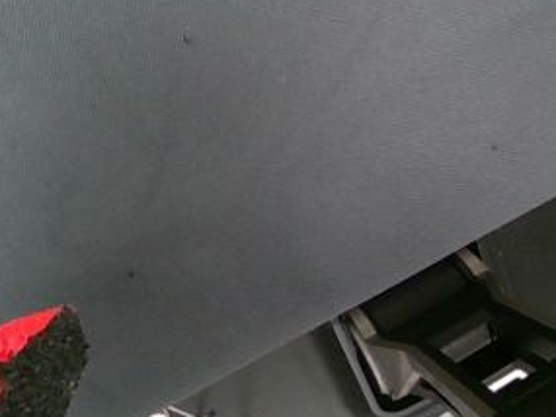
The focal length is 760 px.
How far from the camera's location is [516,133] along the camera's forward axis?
21.7 centimetres

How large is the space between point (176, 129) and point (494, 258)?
77.3 centimetres

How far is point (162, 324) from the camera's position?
8.18 inches

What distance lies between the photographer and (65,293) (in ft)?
0.651

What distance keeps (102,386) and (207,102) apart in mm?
80

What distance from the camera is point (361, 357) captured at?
901 mm

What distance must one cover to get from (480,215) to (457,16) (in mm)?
60

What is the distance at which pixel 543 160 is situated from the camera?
0.729 ft

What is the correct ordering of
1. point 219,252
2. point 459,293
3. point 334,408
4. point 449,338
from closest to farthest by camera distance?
point 219,252 < point 449,338 < point 459,293 < point 334,408

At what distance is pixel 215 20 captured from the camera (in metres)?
0.186

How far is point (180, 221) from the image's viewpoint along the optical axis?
0.656 feet

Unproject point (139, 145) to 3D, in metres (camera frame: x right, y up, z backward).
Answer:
(-0.033, 0.016, -0.191)

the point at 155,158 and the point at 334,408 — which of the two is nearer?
the point at 155,158

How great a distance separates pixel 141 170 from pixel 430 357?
0.575m

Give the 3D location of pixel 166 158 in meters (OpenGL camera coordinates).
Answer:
(-0.027, 0.013, -0.194)

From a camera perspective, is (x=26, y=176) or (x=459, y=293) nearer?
(x=26, y=176)

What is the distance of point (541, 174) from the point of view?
0.733 ft

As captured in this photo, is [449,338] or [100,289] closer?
[100,289]

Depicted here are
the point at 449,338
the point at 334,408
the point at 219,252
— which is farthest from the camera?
the point at 334,408

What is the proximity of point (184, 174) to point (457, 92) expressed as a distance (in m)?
0.078

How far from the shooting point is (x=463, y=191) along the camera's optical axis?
0.717 feet

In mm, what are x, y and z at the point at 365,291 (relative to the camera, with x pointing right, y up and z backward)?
(26, -24, -220)

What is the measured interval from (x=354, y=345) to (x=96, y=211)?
737 millimetres
